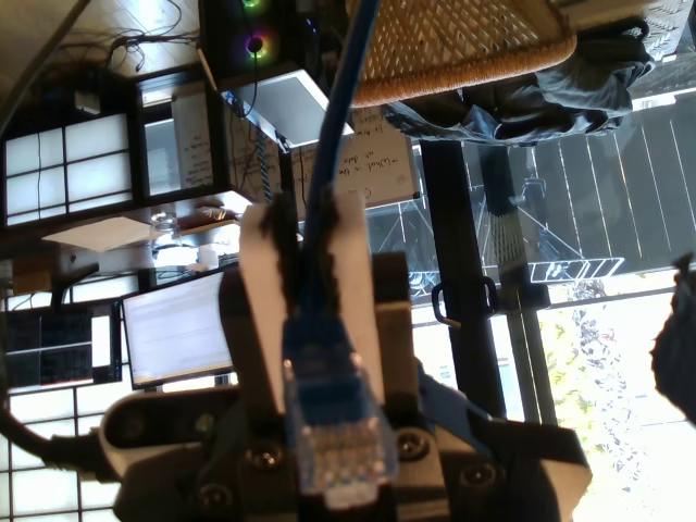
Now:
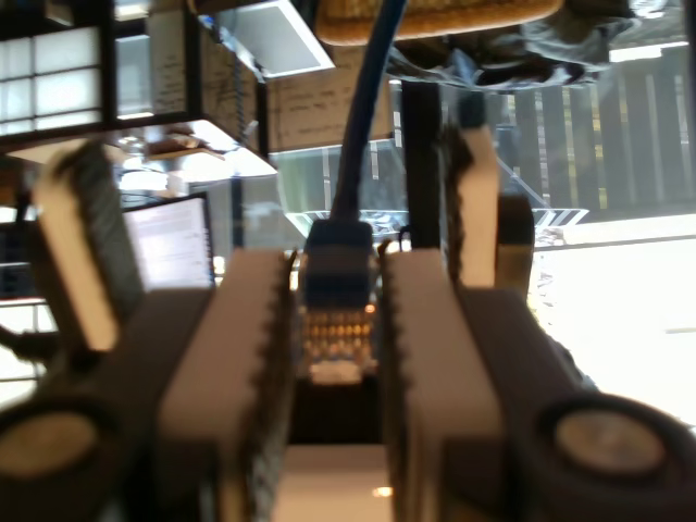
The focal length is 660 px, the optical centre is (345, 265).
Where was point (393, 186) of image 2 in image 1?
[422, 247]
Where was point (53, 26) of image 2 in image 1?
[83, 116]
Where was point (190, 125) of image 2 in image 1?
[219, 197]
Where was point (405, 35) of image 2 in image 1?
[421, 91]
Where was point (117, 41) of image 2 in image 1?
[146, 127]
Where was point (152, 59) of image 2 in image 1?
[179, 140]
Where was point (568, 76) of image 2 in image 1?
[589, 124]
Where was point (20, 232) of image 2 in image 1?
[56, 315]
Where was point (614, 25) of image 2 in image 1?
[631, 70]
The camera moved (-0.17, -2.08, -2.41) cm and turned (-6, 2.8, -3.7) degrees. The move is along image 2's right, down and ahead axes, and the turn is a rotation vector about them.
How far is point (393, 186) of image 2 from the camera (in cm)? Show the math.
In image 1: (422, 247)
Lens distortion: small
Without the rotation = (422, 247) rotated by (6, -2.8, 3.7) degrees = (393, 182)
Disparity in y = 182 - 186 = -4 px, too small to triangulate
Estimated depth ≈ 325.7 cm
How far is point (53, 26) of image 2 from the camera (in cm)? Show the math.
In image 1: (83, 116)
Lens distortion: small
Without the rotation = (83, 116) rotated by (6, -2.8, 3.7) degrees = (49, 19)
Disparity in y = 19 - 26 = -7 px, too small to triangulate
Estimated depth ≈ 251.6 cm
